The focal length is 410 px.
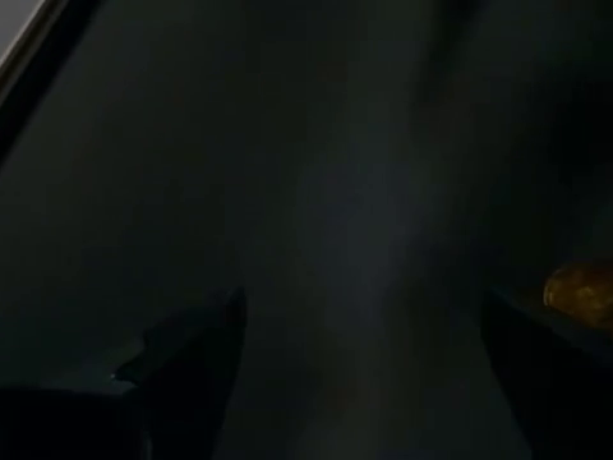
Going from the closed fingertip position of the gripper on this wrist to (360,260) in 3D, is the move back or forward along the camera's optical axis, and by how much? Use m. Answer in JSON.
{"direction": "forward", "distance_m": 0.252}

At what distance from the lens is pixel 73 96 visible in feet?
1.28

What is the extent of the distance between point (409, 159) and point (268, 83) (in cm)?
15.5

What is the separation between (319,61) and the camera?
1.377 ft

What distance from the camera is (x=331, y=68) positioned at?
1.372ft

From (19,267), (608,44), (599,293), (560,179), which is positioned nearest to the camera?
(599,293)

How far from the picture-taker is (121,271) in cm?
34.7

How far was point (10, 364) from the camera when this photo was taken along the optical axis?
32.2cm

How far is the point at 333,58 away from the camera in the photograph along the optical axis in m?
0.42

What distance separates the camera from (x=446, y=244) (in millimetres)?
369

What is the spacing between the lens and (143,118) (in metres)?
0.39

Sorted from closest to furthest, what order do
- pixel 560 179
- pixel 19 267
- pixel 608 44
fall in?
pixel 19 267
pixel 560 179
pixel 608 44

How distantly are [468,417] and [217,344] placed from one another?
310mm

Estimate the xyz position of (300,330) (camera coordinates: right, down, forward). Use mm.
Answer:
(-4, 82, 340)

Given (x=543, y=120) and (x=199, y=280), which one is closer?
(x=199, y=280)

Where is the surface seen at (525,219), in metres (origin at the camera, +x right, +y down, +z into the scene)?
(0.208, -0.010, 0.381)

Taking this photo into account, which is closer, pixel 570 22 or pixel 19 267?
pixel 19 267

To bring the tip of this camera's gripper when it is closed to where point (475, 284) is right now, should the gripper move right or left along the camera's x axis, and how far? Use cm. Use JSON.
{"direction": "right", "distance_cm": 13.4}

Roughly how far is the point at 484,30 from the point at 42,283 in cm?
49.7

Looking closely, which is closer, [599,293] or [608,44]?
[599,293]

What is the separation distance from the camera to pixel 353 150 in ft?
1.29

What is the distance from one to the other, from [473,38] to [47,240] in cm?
46.0

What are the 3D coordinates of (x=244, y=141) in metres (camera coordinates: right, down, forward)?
(-0.057, -0.082, 0.388)

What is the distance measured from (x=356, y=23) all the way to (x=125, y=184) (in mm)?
285

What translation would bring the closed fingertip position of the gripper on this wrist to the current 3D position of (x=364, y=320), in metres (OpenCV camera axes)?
(0.033, 0.056, 0.237)

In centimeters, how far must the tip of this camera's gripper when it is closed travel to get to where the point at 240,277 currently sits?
25.2

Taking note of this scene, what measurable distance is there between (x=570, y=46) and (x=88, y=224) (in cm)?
52.8
